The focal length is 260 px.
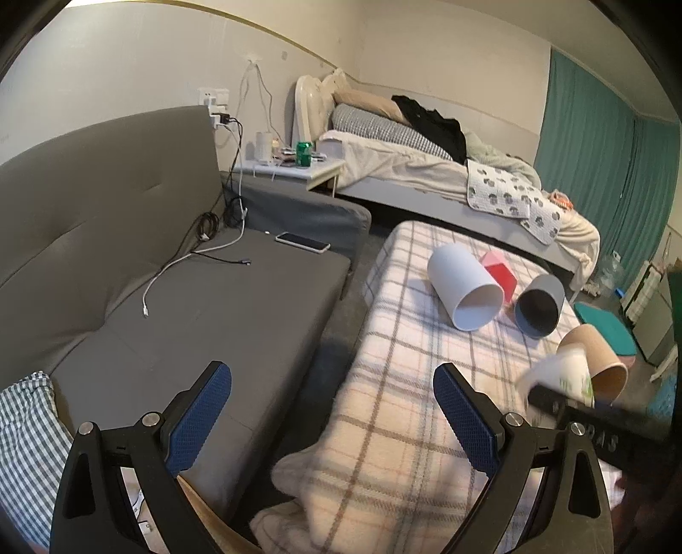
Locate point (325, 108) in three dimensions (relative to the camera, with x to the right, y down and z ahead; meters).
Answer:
(-0.037, -1.175, 1.378)

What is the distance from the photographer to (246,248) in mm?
755

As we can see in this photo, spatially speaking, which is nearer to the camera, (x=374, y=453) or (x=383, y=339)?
(x=374, y=453)

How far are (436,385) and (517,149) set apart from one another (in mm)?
3172

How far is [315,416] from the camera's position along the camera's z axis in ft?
1.779

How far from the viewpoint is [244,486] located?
12.68 inches

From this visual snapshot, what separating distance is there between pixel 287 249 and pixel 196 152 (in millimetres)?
435

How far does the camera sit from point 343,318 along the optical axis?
80.4 centimetres

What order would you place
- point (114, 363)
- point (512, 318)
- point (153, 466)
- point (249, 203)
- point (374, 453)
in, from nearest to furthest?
point (153, 466), point (374, 453), point (512, 318), point (114, 363), point (249, 203)

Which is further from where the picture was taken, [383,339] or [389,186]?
[389,186]

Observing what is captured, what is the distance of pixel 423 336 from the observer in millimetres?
270

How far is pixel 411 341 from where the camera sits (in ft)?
0.861

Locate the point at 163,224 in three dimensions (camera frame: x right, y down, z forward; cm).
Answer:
(-46.2, -18.6, 60.2)

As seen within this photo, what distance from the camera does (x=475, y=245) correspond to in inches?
19.98

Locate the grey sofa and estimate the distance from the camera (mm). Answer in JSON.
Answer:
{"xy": [171, 298], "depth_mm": 547}

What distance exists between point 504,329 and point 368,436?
0.243 meters

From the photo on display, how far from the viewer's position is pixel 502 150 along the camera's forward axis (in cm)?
207.5

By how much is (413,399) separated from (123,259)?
682mm
